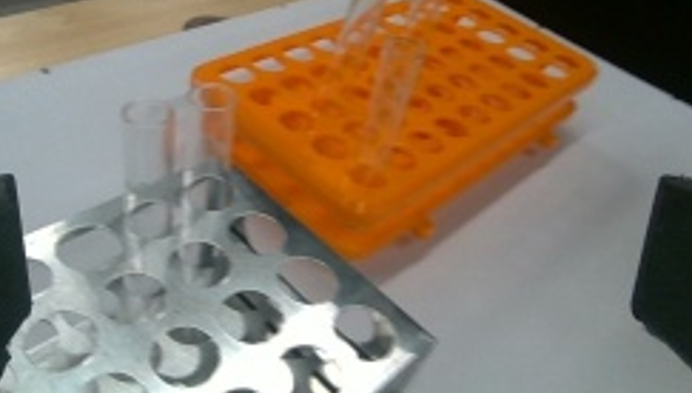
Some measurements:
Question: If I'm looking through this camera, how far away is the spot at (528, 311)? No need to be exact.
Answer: That's 31cm.

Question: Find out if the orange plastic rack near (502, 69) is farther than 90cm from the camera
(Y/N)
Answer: N

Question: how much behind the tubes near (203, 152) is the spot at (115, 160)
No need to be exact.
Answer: 11cm more distance.

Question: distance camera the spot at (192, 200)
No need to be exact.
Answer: Somewhere near 20cm.

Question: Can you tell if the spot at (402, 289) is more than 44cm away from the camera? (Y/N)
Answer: N

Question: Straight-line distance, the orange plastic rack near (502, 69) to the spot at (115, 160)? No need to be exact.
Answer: My estimate is 23cm.

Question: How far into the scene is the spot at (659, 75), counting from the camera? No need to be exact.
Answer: The camera is 108cm from the spot at (659, 75).

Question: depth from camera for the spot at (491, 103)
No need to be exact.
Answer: Around 36cm.

